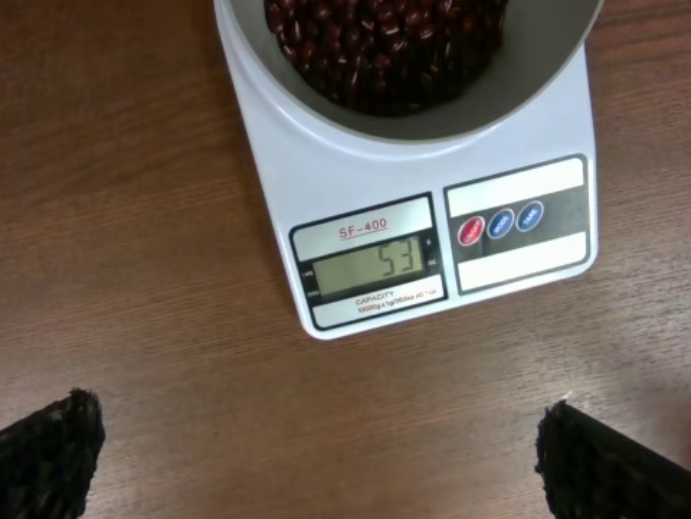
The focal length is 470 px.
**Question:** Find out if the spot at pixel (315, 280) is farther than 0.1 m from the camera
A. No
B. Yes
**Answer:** B. Yes

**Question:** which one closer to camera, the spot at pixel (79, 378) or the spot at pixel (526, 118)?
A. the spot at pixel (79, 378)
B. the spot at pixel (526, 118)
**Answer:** B. the spot at pixel (526, 118)

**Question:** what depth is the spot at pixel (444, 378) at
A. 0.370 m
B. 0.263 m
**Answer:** B. 0.263 m

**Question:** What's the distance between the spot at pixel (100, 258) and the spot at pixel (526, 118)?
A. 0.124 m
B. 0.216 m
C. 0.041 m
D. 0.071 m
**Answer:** B. 0.216 m

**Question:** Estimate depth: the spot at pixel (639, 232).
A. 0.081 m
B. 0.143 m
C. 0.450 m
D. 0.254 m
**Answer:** D. 0.254 m

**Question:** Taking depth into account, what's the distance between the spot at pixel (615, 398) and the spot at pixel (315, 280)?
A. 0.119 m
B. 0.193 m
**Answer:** B. 0.193 m

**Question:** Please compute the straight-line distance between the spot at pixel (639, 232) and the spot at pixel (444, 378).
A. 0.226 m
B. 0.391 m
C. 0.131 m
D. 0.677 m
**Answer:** C. 0.131 m

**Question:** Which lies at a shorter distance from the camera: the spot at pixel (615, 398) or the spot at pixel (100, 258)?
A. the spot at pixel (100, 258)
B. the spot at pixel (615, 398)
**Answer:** A. the spot at pixel (100, 258)

